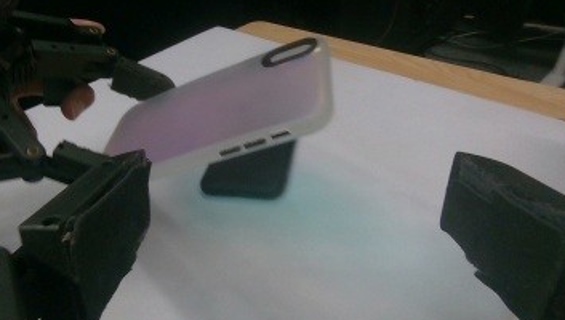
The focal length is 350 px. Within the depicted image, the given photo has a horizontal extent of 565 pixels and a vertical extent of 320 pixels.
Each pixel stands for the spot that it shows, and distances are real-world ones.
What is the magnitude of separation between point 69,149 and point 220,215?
0.152 metres

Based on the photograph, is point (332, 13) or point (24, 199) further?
point (332, 13)

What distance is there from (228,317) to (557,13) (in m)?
2.054

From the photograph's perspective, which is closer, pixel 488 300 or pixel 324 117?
pixel 324 117

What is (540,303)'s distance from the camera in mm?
69

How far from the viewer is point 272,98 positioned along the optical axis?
0.543 feet

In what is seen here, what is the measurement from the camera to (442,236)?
0.257 m

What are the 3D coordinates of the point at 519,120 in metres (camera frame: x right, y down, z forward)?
(0.226, -0.038, 0.345)

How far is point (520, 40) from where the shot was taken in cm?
171.4

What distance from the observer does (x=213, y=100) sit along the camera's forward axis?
0.617 ft

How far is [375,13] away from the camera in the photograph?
1513 millimetres

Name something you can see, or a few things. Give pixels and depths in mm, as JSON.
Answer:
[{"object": "tilted case", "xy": [231, 114], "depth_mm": 171}]

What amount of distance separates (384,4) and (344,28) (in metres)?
0.189

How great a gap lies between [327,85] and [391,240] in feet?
0.484

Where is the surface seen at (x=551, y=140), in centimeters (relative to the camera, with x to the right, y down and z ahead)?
(23.7, -1.8, 32.0)

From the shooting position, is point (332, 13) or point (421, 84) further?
point (332, 13)

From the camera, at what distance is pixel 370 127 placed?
36.3 cm

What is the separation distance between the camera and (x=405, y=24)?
1.543m
